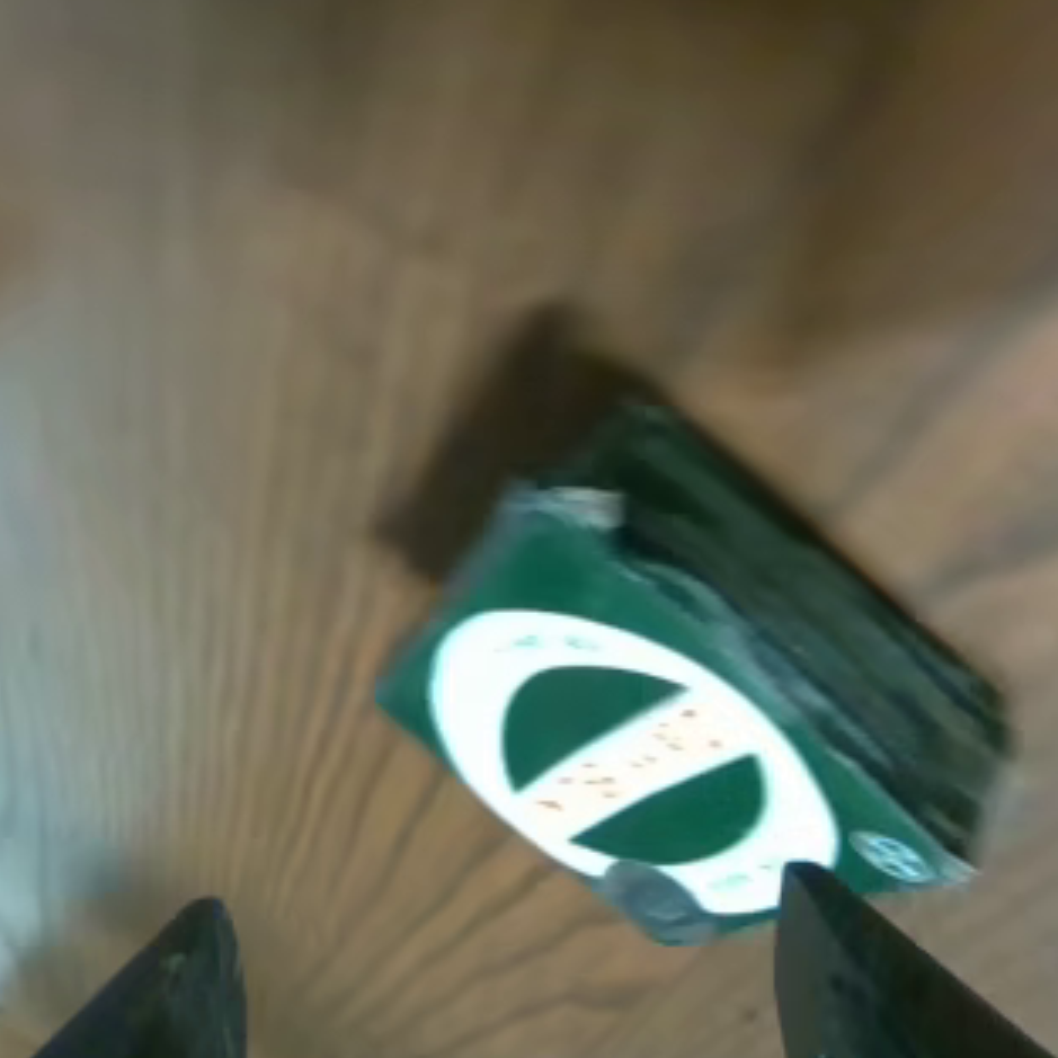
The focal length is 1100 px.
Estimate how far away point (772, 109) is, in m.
0.102
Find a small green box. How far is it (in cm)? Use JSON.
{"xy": [674, 687], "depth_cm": 12.6}
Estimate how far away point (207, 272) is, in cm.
15.9
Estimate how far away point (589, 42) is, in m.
0.107
